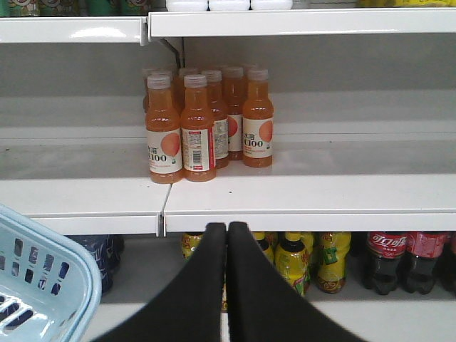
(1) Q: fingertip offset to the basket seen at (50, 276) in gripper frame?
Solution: Left by 17.8 centimetres, down by 17.0 centimetres, forward by 19.7 centimetres
